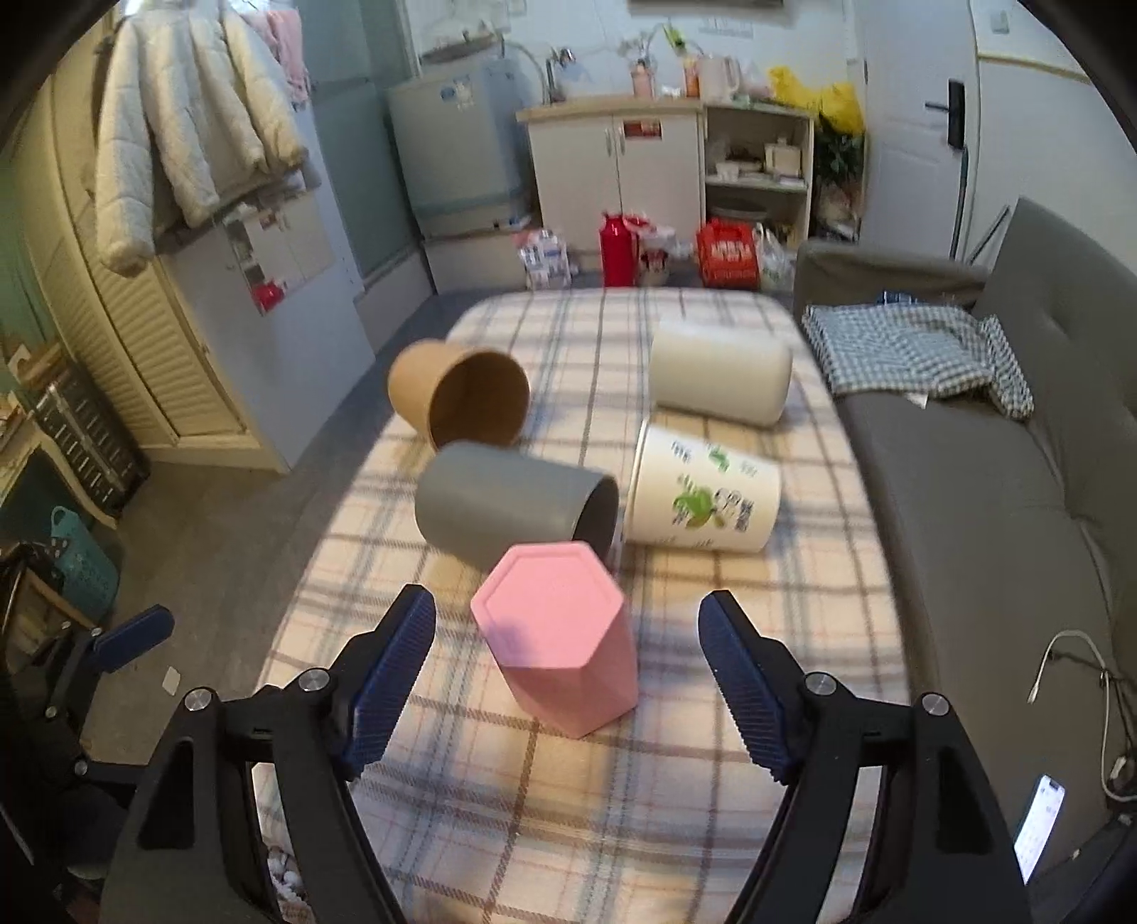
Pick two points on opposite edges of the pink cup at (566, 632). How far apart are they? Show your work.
Physical span: about 4.7 cm
Edge pixels: (498, 668), (625, 601)
Span in the image = sqrt((625 - 498)^2 + (668 - 601)^2) = 144 px
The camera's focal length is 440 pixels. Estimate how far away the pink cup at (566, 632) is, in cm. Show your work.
Depth = focal length * physical span / span in the image = 440 * 4.7 / 144 = 14.4 cm
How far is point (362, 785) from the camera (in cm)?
17.4
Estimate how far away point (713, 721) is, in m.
0.185
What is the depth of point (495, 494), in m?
0.214
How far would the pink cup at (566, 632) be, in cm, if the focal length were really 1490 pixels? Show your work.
Depth = focal length * physical span / span in the image = 1490 * 4.7 / 144 = 48.6 cm
